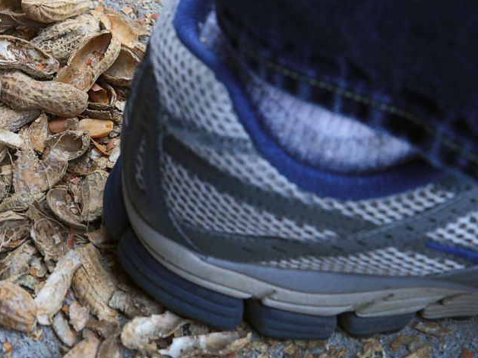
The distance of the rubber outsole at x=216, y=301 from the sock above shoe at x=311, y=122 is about 9.1 centimetres.
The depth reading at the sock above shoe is 42.7 centimetres.
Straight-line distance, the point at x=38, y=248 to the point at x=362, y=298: 11.5 centimetres.
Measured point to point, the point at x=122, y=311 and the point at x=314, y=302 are 6.7 centimetres apart.
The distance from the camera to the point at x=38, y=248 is 51.7 centimetres.
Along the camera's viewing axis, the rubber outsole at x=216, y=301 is 49.1 centimetres out.
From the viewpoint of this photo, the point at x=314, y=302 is 48.5 centimetres away.
